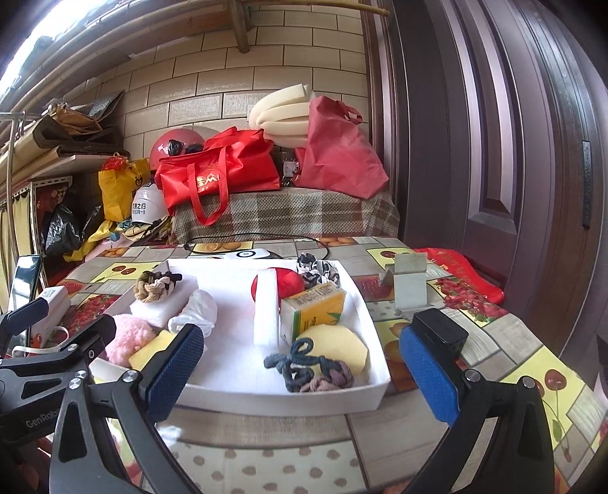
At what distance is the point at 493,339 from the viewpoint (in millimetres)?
207

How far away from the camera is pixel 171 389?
2.76 inches

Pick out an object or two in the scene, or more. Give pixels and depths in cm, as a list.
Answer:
- tray [374,333]: 20.6 cm
- scrunchie [317,269]: 34.1 cm
- carton [313,310]: 22.6 cm

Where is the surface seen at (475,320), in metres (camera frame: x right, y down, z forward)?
(0.240, 0.086, 0.250)

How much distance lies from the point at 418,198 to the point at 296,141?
453mm

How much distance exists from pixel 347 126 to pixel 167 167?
0.584 m

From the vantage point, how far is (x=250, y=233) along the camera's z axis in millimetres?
698

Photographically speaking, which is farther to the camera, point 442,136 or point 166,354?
point 442,136

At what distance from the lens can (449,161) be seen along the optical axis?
25.16 inches

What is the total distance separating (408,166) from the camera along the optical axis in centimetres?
65.3

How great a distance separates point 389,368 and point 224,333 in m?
0.184

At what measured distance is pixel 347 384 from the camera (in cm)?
15.5

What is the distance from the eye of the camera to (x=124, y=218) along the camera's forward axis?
722 mm

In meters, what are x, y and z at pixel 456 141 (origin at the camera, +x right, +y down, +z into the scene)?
(0.517, -0.386, 0.583)

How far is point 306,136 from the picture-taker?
0.719m

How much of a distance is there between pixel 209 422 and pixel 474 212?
78.3cm

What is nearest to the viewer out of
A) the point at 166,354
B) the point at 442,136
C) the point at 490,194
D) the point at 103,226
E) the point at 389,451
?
the point at 166,354
